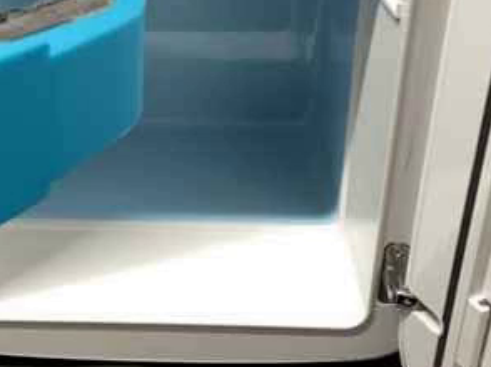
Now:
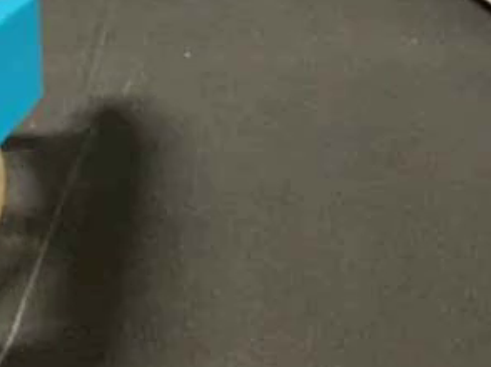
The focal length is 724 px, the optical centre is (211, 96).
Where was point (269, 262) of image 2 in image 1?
out of view
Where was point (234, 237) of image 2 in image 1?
out of view
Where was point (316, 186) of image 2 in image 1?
out of view
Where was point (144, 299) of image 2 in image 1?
out of view
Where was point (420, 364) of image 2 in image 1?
out of view
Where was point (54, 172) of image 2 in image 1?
out of view
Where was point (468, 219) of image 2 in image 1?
out of view
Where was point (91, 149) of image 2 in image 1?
out of view
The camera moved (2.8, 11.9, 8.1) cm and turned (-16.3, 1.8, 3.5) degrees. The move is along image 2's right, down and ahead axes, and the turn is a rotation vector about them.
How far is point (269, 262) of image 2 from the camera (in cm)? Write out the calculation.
In image 1: out of view, so can't triangulate
Depth by eye ≈ 19.7 cm
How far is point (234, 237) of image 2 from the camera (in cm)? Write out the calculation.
In image 1: out of view, so can't triangulate
Depth by eye ≈ 20.3 cm
